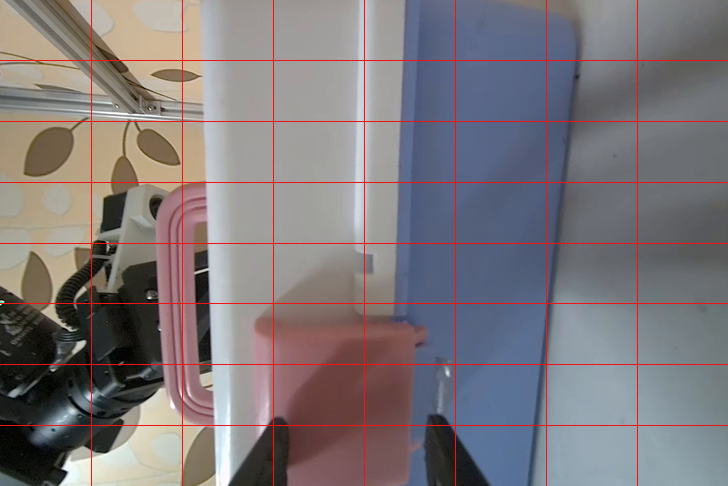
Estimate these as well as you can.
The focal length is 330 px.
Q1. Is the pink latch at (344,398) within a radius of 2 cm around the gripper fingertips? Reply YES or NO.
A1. YES

